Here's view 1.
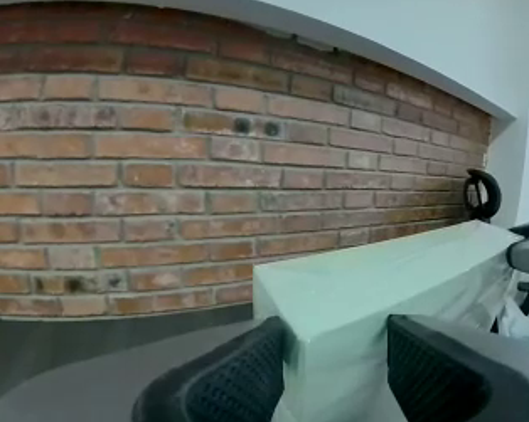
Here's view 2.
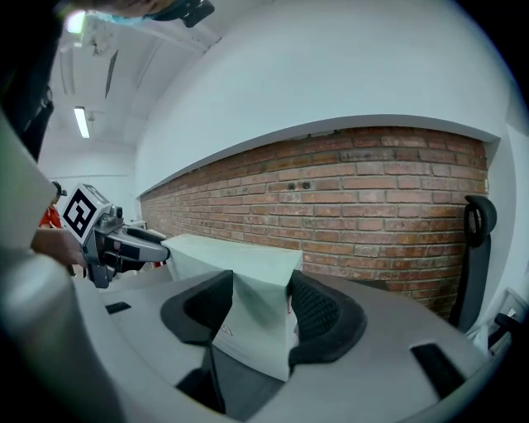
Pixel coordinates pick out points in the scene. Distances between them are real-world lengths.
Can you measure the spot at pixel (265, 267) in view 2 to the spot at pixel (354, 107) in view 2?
About 54.6 centimetres, straight-line.
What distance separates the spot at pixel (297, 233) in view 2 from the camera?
Roughly 59.9 centimetres from the viewpoint.
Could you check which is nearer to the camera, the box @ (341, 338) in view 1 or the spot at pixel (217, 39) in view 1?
The nearer one is the box @ (341, 338) in view 1.
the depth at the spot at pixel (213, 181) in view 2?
I'd say 88.5 centimetres.
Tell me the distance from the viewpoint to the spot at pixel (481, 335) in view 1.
6.0 centimetres or so.
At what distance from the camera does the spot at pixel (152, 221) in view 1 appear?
Close to 56.5 centimetres.
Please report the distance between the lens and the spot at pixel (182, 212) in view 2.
120.6 centimetres.
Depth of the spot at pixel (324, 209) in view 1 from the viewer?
It's 68.4 centimetres away.
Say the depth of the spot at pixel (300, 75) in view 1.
Depth: 57.8 centimetres.
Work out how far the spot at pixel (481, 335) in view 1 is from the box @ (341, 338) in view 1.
Just about 5.1 centimetres.
